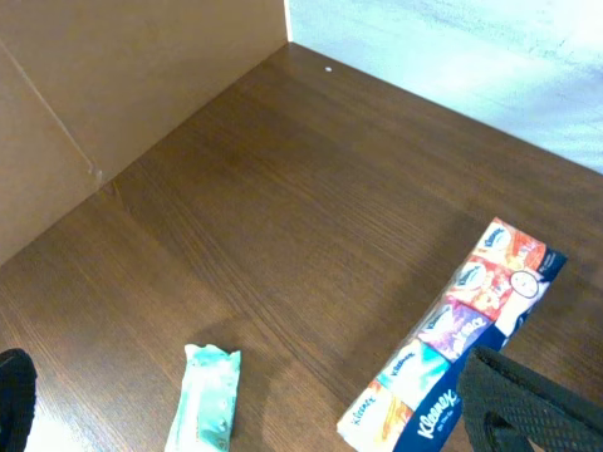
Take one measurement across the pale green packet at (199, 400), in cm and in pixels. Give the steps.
Real size ~ 5.4 cm
Edges: (180, 397), (234, 406)
Size in pixels = sqrt((234 - 180)**2 + (406 - 397)**2) = 55 px
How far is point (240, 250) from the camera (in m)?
0.513
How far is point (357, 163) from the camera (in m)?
0.560
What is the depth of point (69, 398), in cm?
44.6
